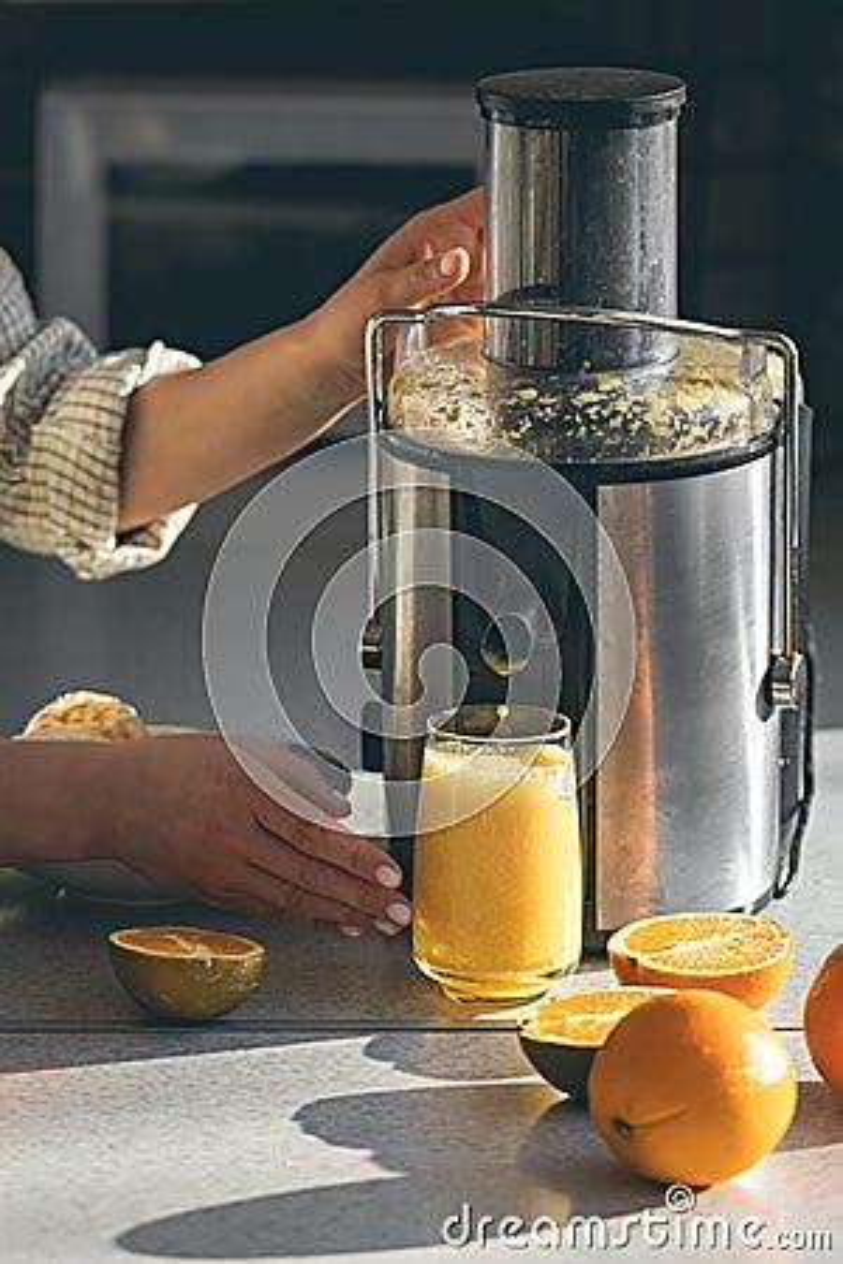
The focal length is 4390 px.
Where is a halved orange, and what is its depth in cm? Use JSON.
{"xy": [703, 953], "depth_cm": 183.8}
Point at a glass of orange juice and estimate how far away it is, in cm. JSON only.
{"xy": [498, 855], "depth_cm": 183.4}
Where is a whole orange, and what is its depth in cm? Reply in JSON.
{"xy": [692, 1088], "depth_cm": 164.9}
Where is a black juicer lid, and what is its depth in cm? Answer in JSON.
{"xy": [580, 96], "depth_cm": 187.7}
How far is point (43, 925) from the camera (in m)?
1.952
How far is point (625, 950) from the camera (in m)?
1.838
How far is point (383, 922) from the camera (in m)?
1.909
